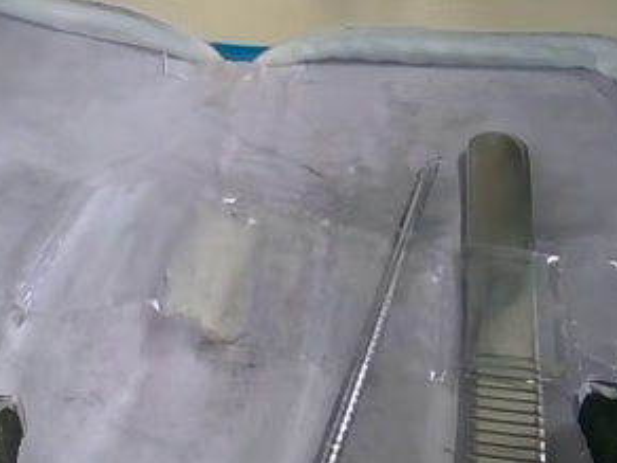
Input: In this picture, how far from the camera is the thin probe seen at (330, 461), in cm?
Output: approx. 10.1 cm
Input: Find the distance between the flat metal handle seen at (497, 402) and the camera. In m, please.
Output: approx. 0.107 m
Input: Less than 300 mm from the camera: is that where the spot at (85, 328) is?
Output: yes
